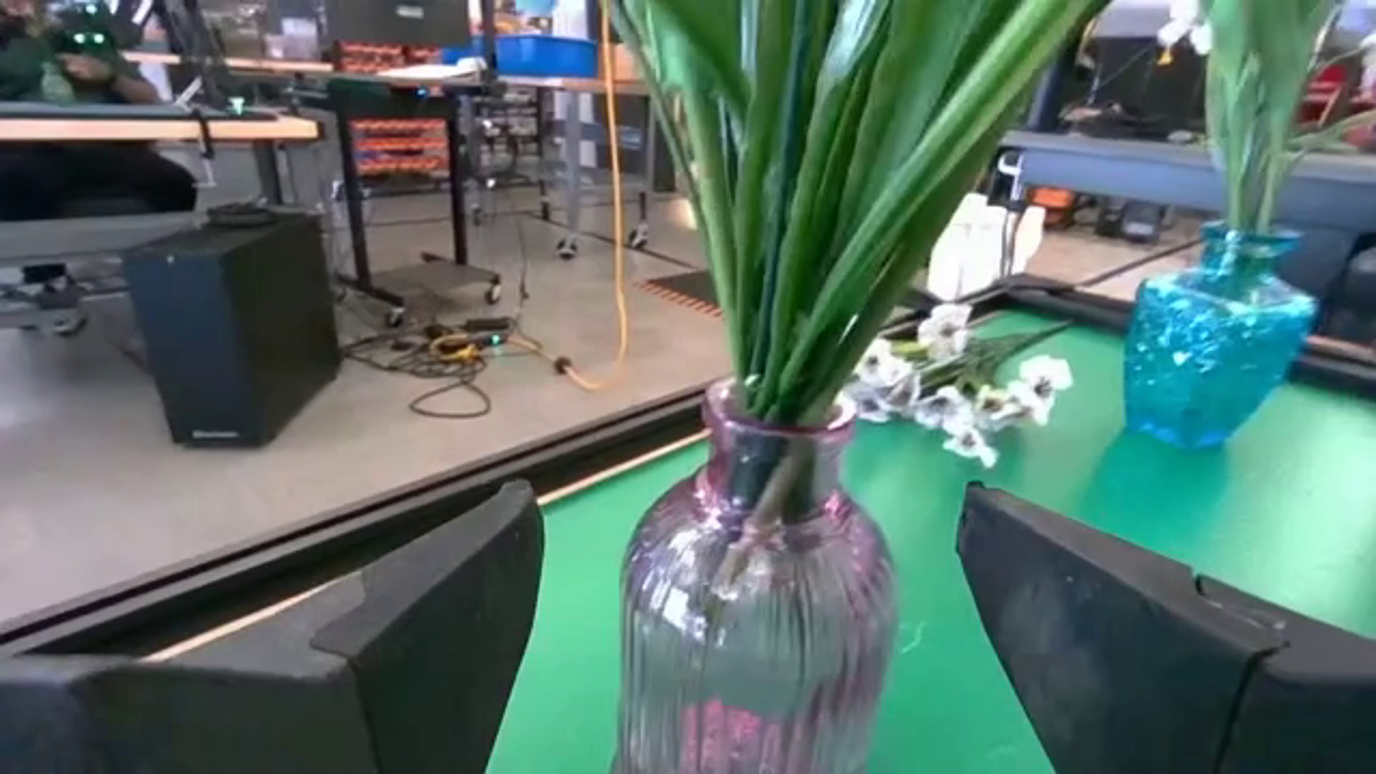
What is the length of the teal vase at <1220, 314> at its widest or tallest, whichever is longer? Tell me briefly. Estimated 12.5 cm.
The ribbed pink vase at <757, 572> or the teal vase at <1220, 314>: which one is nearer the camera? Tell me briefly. The ribbed pink vase, by the look of it.
